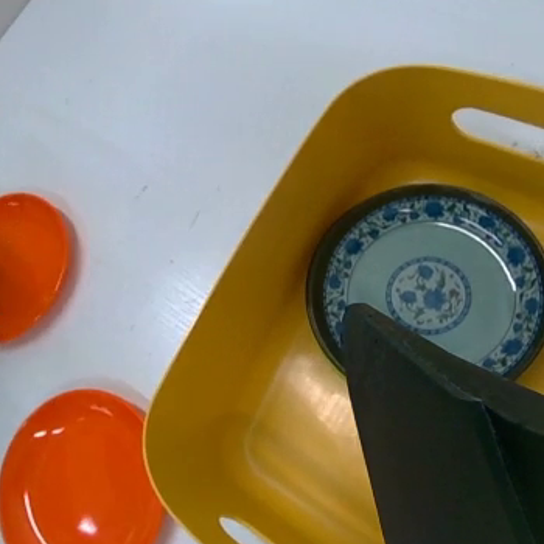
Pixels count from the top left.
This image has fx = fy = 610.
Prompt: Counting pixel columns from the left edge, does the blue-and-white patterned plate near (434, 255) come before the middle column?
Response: no

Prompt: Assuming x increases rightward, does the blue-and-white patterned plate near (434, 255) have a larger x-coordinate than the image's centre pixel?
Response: yes

